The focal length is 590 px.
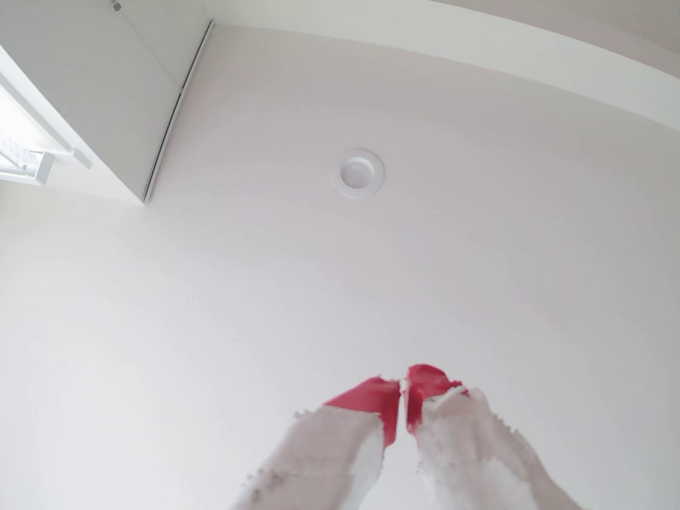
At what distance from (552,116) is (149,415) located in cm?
66.8

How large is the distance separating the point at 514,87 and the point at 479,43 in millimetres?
81

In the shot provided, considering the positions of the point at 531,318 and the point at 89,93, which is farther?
the point at 531,318

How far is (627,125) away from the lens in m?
0.72

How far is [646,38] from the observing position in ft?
2.20

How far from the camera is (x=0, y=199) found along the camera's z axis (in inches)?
30.57

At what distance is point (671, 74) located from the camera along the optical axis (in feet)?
2.09

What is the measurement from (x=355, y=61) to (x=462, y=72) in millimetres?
146

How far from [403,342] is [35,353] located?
524 mm

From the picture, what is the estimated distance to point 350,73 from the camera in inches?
29.77

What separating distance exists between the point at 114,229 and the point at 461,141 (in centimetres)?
47.8

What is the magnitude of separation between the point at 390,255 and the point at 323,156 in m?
0.15

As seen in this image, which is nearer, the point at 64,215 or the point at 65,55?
the point at 65,55

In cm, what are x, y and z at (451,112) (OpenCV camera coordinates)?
(14.5, -18.8, 73.7)

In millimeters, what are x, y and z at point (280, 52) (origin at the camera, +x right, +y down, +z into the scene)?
(-84, -284, 769)

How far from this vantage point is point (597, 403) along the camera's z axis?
655 mm

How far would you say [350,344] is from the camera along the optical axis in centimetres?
69.3

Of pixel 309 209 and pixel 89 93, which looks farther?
pixel 309 209

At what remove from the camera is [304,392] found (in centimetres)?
68.8

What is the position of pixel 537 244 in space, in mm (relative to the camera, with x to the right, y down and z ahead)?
(247, -13, 697)

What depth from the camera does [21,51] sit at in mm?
373
